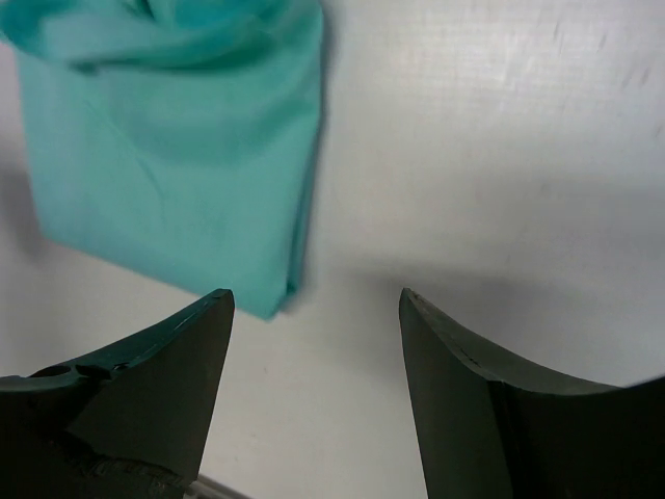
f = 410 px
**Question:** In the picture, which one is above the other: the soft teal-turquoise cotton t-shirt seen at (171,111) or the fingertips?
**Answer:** The soft teal-turquoise cotton t-shirt seen at (171,111).

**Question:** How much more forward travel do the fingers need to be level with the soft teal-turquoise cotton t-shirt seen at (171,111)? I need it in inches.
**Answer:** ~6.4 inches.

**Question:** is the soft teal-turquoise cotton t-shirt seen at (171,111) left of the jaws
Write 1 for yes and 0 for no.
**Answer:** 1

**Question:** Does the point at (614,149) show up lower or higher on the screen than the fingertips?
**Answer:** Higher.

